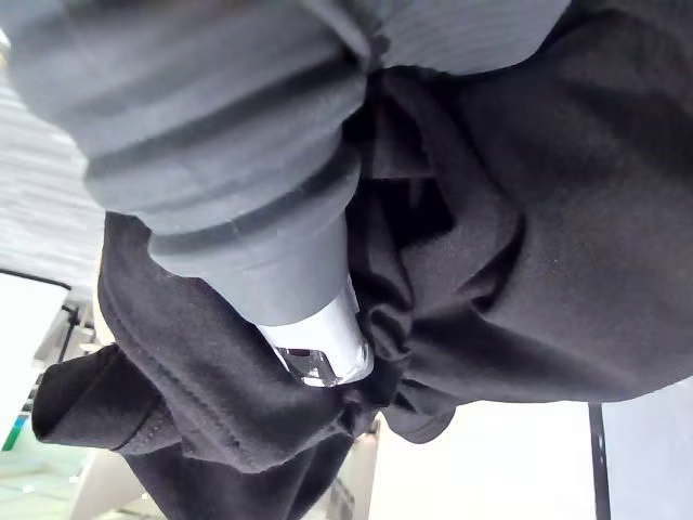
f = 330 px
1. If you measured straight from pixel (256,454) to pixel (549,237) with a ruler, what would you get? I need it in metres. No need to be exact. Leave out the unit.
0.09
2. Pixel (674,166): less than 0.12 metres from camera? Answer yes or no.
Yes
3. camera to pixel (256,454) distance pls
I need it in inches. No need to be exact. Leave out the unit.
4
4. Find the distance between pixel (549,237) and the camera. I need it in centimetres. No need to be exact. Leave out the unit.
7
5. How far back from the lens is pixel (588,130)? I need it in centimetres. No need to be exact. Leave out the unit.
6
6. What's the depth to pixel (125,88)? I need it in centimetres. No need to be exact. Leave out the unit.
3
